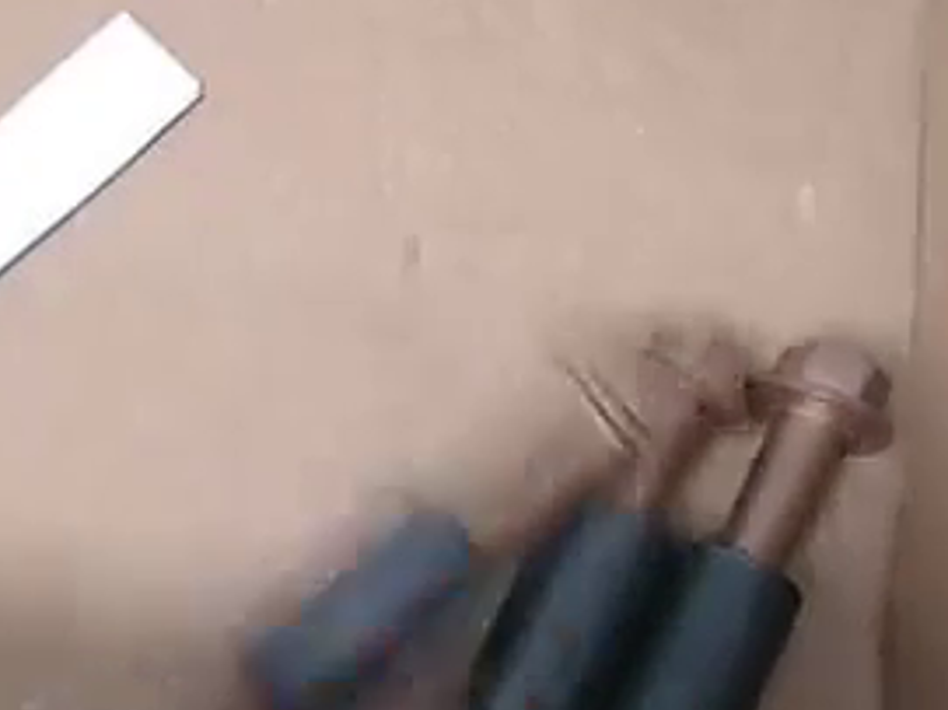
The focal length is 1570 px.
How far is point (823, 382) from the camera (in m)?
0.217
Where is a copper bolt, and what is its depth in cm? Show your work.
Pixel: (823, 400)
Endpoints: (727, 522), (870, 355)
Apparent size = √((870 - 727)² + (522 - 355)²) = 220 px
Real size ≈ 3.0 cm
Depth = focal length × real size / apparent size = 1570 × 3.0 / 220 = 21.4 cm
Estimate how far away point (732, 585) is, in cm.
21.1
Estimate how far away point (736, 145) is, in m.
0.242
